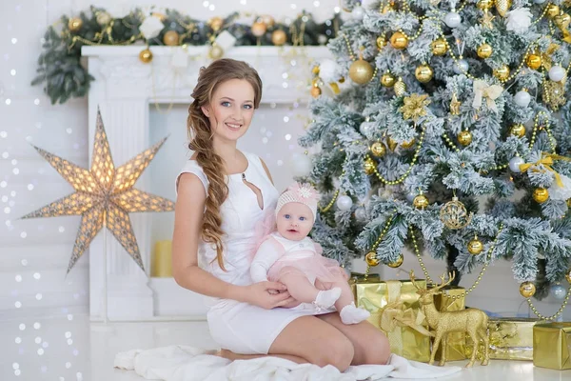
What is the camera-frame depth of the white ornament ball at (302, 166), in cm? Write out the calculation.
Opposite edges: (301, 153), (301, 176)
Actual span across the line of sight ≈ 10.1 cm
Span in the image = 176 - 153 = 23 px
Focal length ≈ 770 px
Depth = focal length · actual span / span in the image = 770 · 10.1 / 23 = 338.1 cm
